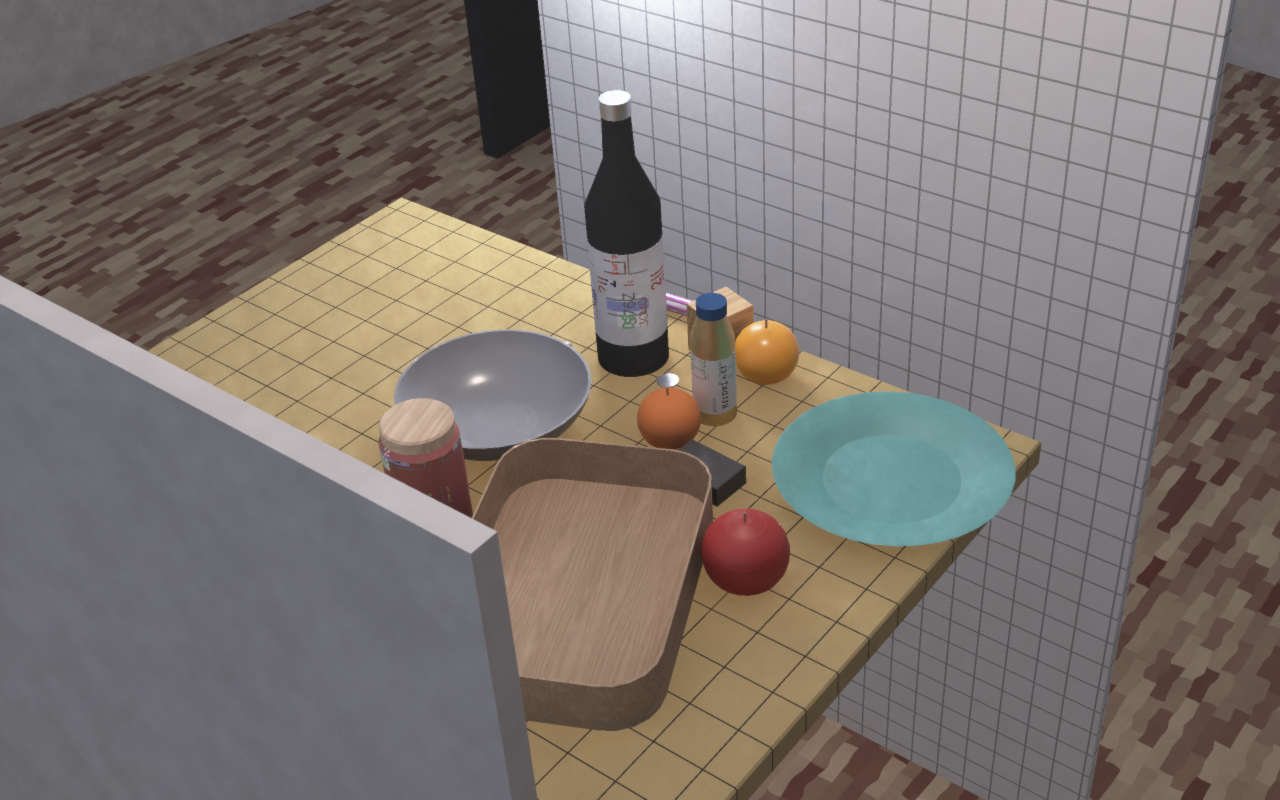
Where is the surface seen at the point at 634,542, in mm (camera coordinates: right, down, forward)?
(-5, 130, 1417)

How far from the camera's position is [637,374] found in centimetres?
162.2

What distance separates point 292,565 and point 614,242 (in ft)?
2.214

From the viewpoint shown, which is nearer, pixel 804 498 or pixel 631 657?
pixel 631 657

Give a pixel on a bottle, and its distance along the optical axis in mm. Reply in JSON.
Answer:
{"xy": [713, 361], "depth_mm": 1502}

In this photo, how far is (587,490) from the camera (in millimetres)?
1479

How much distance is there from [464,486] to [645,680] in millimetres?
286

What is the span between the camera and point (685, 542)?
1.413 metres

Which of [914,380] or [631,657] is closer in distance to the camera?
[631,657]

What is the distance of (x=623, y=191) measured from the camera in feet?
4.932

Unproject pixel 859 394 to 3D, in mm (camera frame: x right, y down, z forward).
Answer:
(218, -5, 1544)

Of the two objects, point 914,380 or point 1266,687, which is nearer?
point 914,380

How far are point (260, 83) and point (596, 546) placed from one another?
3.367 m

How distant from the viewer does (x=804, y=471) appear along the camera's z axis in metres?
1.472

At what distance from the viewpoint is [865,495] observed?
57.04 inches

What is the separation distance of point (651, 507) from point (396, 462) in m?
0.246

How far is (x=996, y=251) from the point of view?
179.2 cm

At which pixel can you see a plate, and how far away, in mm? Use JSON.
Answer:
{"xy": [893, 468], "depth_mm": 1477}

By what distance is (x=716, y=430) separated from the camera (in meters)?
1.545
